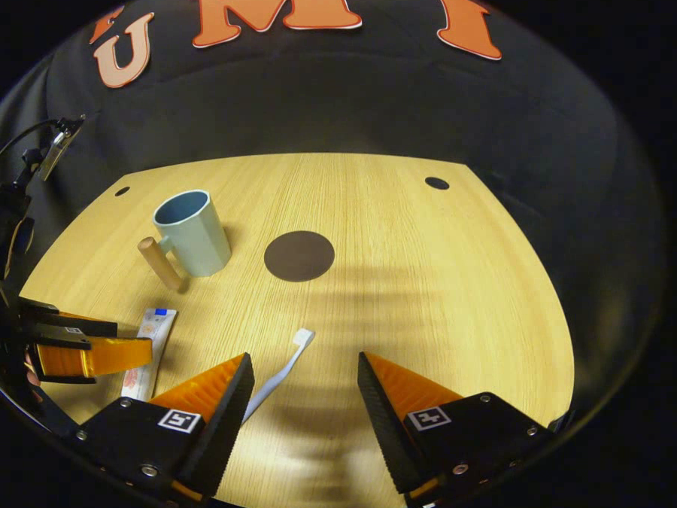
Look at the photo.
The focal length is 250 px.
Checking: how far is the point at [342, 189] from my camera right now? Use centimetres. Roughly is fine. ~42 centimetres
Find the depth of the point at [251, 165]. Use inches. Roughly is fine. ~20 inches
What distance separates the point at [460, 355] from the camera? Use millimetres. ~200 millimetres
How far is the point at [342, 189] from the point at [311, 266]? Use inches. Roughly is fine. ~8 inches
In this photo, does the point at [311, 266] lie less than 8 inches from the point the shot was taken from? nope
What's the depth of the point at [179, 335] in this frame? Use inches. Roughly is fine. ~8 inches
